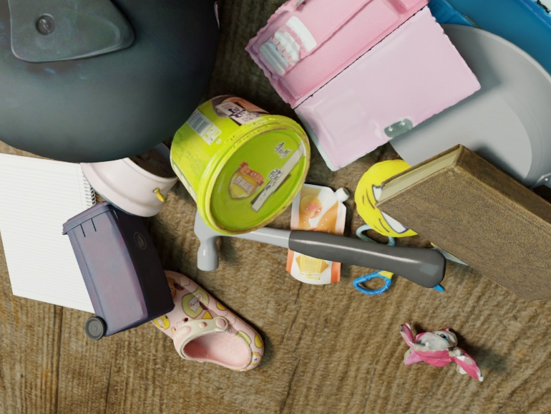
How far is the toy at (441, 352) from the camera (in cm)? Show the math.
Edges: (404, 357), (482, 374)
Actual span ≈ 9.6 cm
Apparent span = √((482 - 404)² + (374 - 357)²) = 80 px
Focal length ≈ 660 px
Distance from the camera = focal length · actual span / apparent span = 660 · 9.6 / 80 = 79.2 cm
